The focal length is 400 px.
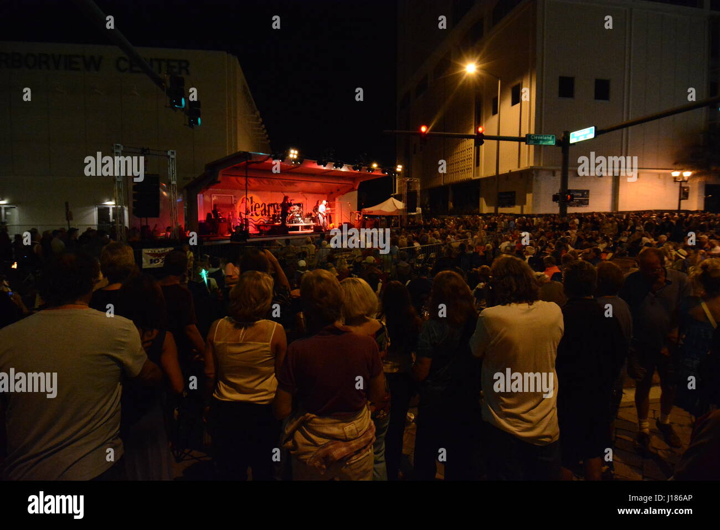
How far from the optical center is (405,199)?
2570cm

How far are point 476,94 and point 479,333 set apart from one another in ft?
113

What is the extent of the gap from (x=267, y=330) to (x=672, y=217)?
20.4m

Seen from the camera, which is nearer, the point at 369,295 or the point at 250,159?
the point at 369,295

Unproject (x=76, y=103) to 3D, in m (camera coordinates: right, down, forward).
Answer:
(-15.93, -9.03, 22.30)

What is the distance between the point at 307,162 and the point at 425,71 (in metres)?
31.1

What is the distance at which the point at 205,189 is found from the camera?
19.2 m

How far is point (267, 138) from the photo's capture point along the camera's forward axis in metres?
44.6

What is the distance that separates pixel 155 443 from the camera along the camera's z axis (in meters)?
2.40

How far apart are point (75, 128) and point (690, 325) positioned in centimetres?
2788

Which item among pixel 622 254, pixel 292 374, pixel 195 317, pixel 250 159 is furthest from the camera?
pixel 250 159

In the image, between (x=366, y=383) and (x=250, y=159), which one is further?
(x=250, y=159)

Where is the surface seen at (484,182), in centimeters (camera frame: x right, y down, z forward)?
(1005, -662, 3197)

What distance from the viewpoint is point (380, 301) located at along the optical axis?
3.33 meters

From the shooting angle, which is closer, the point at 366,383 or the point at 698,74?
the point at 366,383

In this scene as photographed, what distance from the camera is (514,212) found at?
27.7m

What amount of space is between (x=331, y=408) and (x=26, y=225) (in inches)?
1032

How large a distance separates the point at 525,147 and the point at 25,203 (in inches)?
1178

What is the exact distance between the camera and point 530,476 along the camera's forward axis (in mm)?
2533

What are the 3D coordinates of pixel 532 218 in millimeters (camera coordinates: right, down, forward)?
(9966, -2703, 22953)

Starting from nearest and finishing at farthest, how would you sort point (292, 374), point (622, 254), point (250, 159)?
point (292, 374) → point (622, 254) → point (250, 159)

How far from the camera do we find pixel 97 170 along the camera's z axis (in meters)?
22.7

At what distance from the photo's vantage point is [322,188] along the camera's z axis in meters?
26.9
